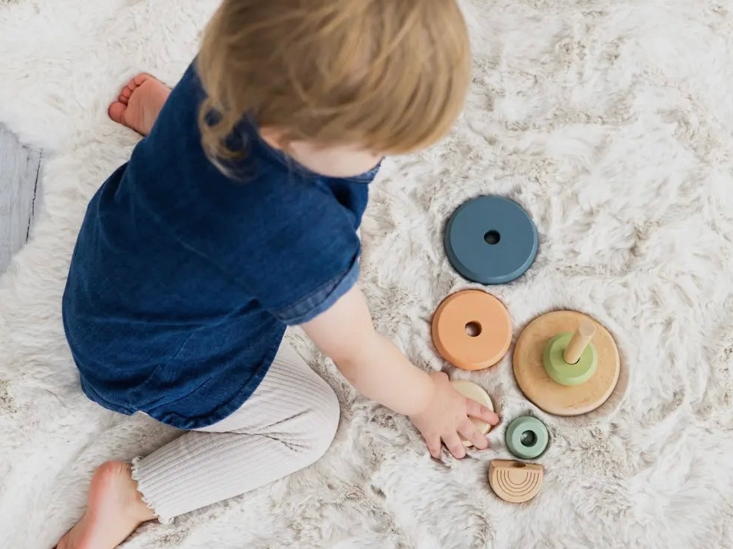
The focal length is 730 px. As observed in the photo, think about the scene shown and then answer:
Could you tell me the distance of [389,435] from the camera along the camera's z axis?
0.80 metres

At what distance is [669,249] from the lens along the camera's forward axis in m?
0.84

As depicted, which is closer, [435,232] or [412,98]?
[412,98]

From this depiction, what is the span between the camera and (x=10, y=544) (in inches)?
31.0

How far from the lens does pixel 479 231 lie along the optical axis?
0.84 metres

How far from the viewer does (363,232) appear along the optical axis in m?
0.86

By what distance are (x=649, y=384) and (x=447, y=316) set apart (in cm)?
23

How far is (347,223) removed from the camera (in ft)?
1.64

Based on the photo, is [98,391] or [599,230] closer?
[98,391]

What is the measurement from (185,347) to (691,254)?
1.88 feet

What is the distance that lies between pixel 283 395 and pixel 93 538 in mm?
246

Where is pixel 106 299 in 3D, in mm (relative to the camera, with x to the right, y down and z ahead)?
(-210, 20, 599)

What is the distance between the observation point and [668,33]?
2.98ft

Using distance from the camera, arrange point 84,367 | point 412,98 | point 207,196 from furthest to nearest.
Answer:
1. point 84,367
2. point 207,196
3. point 412,98

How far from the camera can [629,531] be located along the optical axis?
76 cm

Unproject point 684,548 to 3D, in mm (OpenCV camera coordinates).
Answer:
(331, 286, 758)

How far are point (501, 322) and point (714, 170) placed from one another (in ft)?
1.04

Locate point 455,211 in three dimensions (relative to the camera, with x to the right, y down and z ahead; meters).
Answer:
(0.10, -0.07, 0.86)

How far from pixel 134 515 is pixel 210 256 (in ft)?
1.32

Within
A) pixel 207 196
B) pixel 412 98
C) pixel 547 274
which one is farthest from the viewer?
pixel 547 274

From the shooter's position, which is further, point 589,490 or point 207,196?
point 589,490

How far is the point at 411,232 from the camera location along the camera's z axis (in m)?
0.86

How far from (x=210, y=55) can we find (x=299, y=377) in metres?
0.40
